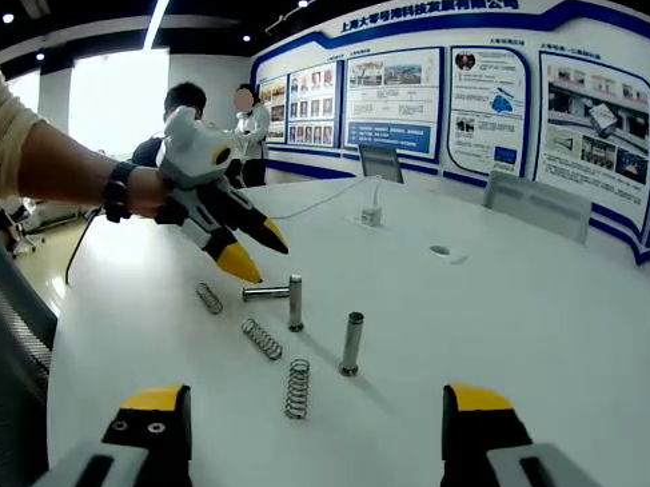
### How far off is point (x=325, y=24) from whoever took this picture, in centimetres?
approx. 271.1 centimetres

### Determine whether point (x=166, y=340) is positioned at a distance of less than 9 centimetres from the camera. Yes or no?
no

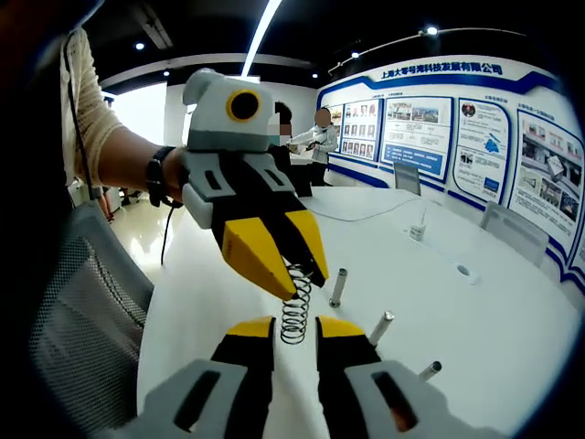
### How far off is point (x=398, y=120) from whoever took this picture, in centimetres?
approx. 213.7 centimetres

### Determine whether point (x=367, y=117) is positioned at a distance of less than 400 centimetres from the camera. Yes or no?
yes

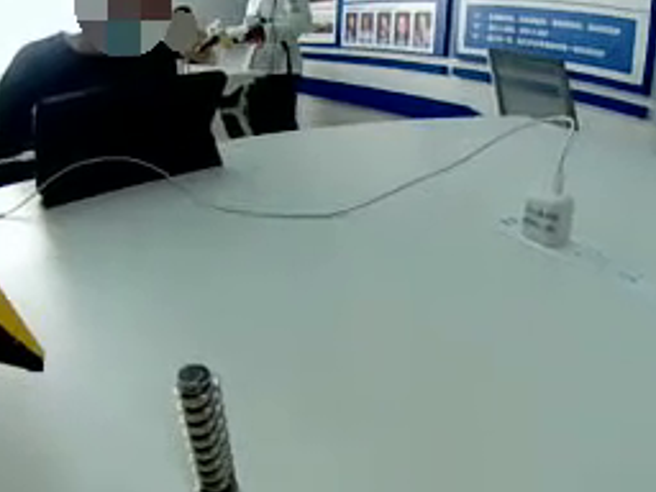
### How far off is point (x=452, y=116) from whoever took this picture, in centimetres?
approx. 292.2 centimetres

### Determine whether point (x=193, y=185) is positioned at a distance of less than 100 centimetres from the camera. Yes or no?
yes

